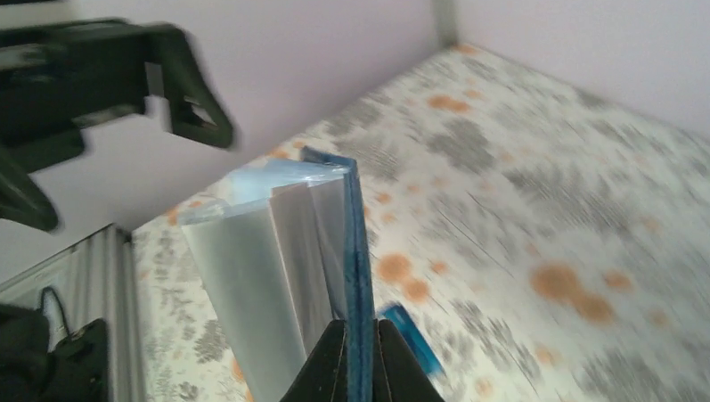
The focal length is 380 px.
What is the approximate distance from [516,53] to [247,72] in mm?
455

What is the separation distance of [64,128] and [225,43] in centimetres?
43.1

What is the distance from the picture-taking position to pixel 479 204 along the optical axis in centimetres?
47.7

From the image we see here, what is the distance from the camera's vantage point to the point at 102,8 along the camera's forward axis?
1.662 ft

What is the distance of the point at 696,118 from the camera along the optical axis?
0.44 m

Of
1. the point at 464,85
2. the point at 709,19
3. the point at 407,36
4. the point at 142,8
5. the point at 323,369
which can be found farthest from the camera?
the point at 407,36

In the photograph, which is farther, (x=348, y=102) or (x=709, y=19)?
(x=348, y=102)

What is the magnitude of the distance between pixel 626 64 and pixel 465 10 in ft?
1.04

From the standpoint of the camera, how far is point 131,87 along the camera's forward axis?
9.42 inches

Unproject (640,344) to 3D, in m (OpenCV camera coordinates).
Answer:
(0.249, 0.125, 0.327)

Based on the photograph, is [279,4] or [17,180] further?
[279,4]

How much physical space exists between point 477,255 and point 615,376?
0.541 feet

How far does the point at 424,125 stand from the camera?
2.009 ft

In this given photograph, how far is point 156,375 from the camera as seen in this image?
0.45 m

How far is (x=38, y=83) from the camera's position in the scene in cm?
20.1

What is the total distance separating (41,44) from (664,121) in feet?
2.03

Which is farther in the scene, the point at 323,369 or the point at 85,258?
the point at 85,258

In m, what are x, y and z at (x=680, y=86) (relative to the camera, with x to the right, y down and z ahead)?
(0.380, -0.133, 0.439)

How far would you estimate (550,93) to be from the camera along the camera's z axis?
0.58m

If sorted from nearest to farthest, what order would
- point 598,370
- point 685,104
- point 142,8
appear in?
1. point 598,370
2. point 685,104
3. point 142,8

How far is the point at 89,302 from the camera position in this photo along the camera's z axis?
56.4cm

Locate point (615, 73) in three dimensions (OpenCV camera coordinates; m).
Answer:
(0.347, -0.170, 0.503)

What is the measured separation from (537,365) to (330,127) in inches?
19.27
